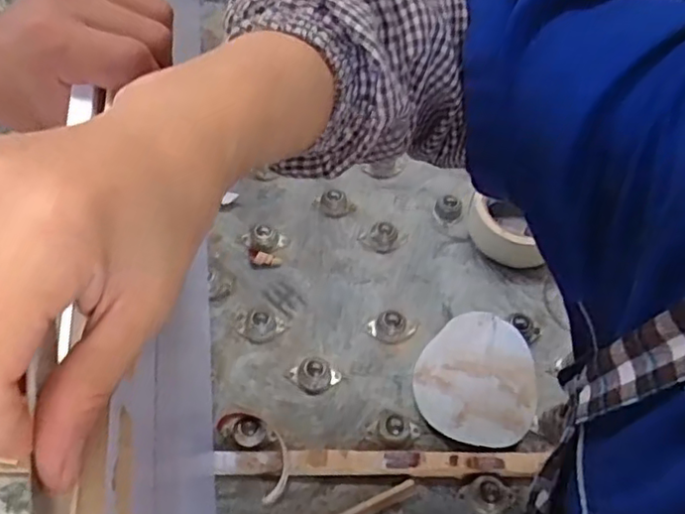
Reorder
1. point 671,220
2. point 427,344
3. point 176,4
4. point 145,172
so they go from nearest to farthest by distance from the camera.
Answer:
point 145,172, point 671,220, point 427,344, point 176,4

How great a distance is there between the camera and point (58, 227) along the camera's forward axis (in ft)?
0.50

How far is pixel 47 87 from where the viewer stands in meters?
0.28

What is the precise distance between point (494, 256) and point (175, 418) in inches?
13.05

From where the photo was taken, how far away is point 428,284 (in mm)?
620

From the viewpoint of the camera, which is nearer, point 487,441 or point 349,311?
point 487,441

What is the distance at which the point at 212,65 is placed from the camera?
240 millimetres

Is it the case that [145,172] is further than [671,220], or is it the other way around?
[671,220]

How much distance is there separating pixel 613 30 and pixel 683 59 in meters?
0.04

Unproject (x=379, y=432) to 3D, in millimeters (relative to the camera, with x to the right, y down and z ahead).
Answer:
(30, 143, 526)

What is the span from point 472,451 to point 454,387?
0.06m

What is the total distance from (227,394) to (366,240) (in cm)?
20.3

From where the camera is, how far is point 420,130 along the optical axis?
350mm

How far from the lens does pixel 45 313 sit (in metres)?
0.15

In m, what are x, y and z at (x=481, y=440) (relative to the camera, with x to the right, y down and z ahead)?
(0.111, 0.147, 0.520)

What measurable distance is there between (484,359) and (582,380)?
21.0cm

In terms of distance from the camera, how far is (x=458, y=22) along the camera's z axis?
0.990ft

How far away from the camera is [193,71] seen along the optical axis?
0.769 feet

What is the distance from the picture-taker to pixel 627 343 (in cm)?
30.8

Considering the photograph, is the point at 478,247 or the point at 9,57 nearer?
the point at 9,57

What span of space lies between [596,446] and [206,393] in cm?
31.8

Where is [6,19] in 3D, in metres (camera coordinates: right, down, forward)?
(-0.152, -0.108, 0.282)

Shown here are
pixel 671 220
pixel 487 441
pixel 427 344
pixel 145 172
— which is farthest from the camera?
pixel 427 344
